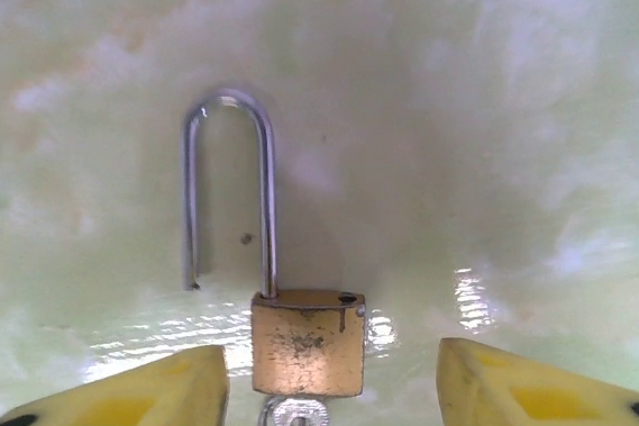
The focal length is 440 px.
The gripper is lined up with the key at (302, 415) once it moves 0.3 in to the left and 1.6 in down.
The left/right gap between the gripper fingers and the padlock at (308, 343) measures 0.2 in to the left.
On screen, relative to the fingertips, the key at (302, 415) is lower.
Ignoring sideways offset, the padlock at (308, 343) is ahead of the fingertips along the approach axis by 0.7 in.
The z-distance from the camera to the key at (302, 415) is 5.0 in.
